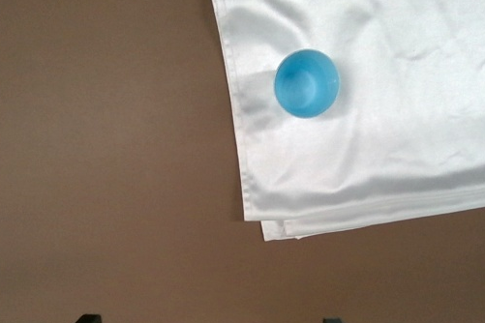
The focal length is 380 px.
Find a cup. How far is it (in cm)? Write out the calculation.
Position in the image: (307, 84)
Edges: (306, 49), (306, 118)
Span in pixels = 118 - 49 = 69 px
Physical span: about 7.5 cm
Depth = focal length * physical span / span in pixels = 380 * 7.5 / 69 = 41.3 cm
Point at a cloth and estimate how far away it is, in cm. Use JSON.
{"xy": [427, 102], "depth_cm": 50.3}
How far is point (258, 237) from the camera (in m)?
0.543
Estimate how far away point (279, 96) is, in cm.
42.5
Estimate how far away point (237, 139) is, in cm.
51.8
